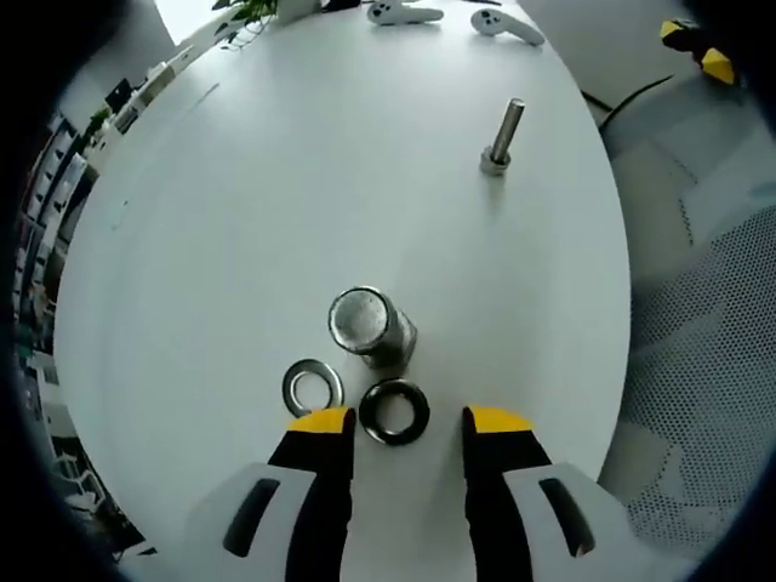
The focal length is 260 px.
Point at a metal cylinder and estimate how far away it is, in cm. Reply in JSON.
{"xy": [367, 326], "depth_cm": 7.0}
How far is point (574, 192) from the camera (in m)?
0.157
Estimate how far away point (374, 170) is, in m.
0.162
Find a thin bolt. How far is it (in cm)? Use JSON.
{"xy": [515, 106], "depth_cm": 10.0}
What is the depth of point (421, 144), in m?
0.167
